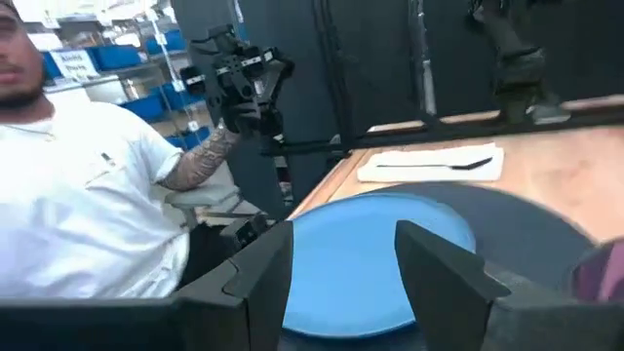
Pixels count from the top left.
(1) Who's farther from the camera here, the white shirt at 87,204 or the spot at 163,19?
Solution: Looking at the white shirt at 87,204 and the spot at 163,19, the one further back is the spot at 163,19.
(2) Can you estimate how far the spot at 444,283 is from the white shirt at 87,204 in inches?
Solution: The direct distance between the white shirt at 87,204 and the spot at 444,283 works out to 29.4 inches.
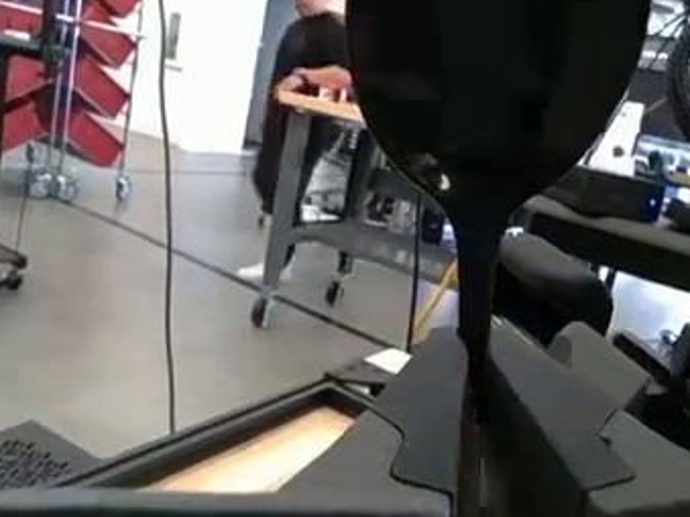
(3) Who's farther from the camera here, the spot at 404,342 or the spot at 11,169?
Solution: Looking at the spot at 404,342 and the spot at 11,169, the one further back is the spot at 11,169.
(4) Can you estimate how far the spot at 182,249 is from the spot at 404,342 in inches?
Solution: The direct distance between the spot at 404,342 and the spot at 182,249 works out to 54.0 inches.
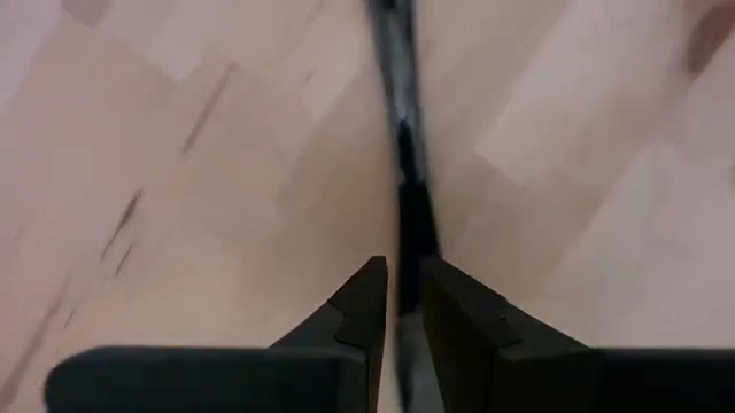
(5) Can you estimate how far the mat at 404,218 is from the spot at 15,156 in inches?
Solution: The direct distance between the spot at 15,156 and the mat at 404,218 works out to 5.0 inches.
